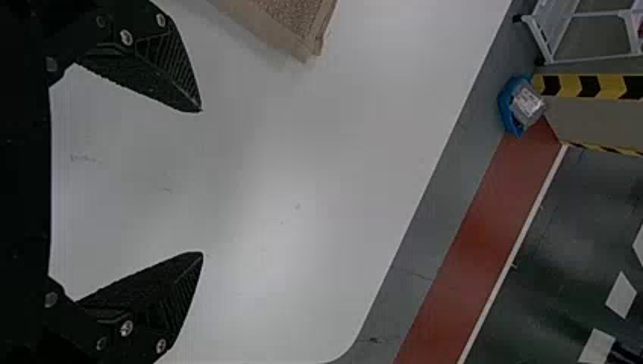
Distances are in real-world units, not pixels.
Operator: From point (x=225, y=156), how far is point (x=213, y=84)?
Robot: 5.3 cm.
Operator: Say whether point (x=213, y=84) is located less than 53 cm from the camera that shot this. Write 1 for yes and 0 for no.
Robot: 1
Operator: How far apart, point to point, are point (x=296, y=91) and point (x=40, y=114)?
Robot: 19.3 cm.
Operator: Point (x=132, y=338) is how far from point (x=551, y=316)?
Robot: 444.1 cm.
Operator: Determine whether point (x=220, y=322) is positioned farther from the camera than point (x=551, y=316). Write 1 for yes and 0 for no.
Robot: 0
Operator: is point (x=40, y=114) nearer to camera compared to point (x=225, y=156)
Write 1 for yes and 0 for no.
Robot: 1
